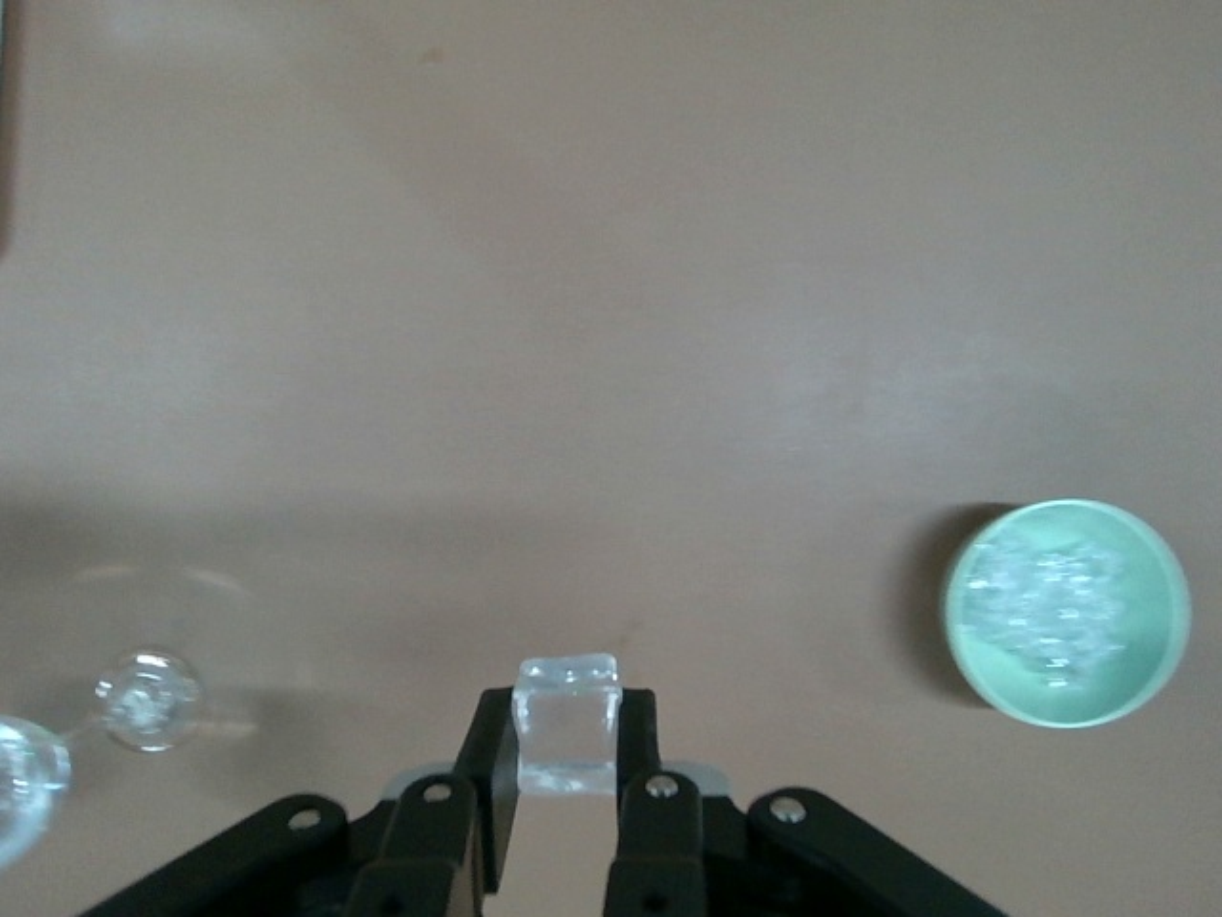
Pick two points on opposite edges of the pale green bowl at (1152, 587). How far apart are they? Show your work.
Actual span ~ 13.5 cm
Edges: (954, 651), (1182, 575)
Span in the image = sqrt((1182 - 954)**2 + (651 - 575)**2) = 240 px
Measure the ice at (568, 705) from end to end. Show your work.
Actual span ~ 2.7 cm
Edges: (568, 658), (568, 793)
Span in the image = 793 - 658 = 135 px
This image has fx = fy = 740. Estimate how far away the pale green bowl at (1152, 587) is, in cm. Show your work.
Distance = focal length * actual span / span in the image = 740 * 13.5 / 240 = 41.6 cm
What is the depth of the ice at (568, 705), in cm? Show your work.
Distance = focal length * actual span / span in the image = 740 * 2.7 / 135 = 14.8 cm
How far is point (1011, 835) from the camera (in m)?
0.489
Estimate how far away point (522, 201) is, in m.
0.490
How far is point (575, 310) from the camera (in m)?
0.490
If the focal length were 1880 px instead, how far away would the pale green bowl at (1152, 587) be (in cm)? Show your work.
Distance = focal length * actual span / span in the image = 1880 * 13.5 / 240 = 105.8 cm
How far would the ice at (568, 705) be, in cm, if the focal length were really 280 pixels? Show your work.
Distance = focal length * actual span / span in the image = 280 * 2.7 / 135 = 5.6 cm
